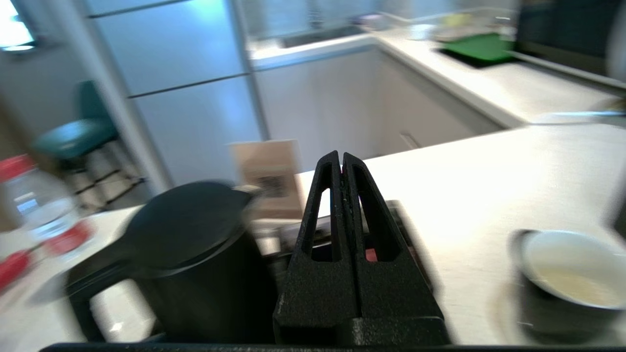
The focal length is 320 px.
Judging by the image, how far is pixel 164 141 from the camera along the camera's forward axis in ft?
6.146

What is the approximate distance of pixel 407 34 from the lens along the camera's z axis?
146.1cm

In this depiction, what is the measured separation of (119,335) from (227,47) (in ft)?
4.985

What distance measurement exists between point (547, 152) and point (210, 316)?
0.638 metres

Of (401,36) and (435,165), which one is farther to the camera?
(401,36)

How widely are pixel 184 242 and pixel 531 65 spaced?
1.069m

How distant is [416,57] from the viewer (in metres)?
1.168

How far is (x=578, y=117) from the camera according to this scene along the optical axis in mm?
658

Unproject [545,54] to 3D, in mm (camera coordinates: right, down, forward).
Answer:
(639, -347, 856)

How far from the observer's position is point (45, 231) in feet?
1.496

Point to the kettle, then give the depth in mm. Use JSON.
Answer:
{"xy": [186, 245], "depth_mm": 264}

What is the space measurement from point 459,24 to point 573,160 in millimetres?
1041

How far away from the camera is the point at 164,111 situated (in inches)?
69.96

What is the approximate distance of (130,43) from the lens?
157.4 cm

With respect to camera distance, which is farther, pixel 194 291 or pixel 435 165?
pixel 435 165

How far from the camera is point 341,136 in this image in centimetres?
199.5

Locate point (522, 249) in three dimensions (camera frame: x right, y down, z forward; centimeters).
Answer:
(21.5, 7.1, 32.0)
